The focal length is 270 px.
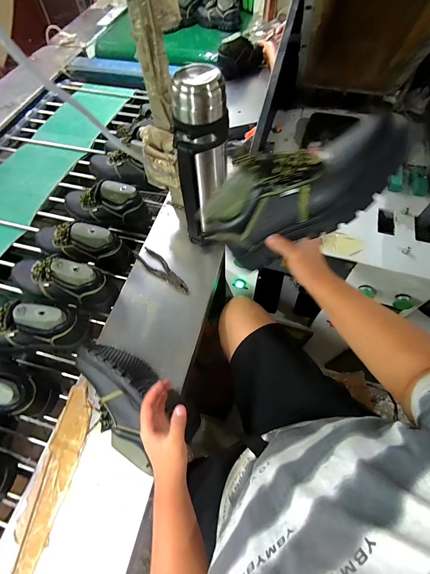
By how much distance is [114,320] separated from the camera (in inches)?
27.80

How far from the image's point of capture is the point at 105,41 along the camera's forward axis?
5.360 feet

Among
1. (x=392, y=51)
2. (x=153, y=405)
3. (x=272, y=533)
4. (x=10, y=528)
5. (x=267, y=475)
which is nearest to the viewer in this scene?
(x=272, y=533)

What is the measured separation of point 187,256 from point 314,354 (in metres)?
0.792

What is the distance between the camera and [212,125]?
21.02 inches

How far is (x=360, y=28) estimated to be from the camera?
2.142 feet

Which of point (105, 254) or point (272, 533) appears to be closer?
point (272, 533)

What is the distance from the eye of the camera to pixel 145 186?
100.4 centimetres

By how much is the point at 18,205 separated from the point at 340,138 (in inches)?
44.33

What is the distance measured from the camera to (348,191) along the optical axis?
0.341 metres

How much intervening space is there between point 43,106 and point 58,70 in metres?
0.303

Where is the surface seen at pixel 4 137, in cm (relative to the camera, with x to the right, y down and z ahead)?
(-97.0, -68.8, 124.9)

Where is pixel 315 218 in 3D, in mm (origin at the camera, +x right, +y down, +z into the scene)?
(137, -92, 369)

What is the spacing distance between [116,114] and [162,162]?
0.863 metres

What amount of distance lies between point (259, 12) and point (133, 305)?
2.184 metres

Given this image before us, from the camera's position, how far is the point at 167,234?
2.804 ft

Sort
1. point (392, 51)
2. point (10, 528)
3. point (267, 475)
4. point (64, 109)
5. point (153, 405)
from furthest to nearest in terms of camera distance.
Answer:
point (64, 109), point (392, 51), point (10, 528), point (153, 405), point (267, 475)

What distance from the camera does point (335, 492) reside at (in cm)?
24.6

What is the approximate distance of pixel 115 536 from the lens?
0.503 meters

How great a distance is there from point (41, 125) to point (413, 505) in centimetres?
174.1

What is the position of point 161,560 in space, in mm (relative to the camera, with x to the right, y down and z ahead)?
(-70, 356, 354)

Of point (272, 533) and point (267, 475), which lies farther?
point (267, 475)
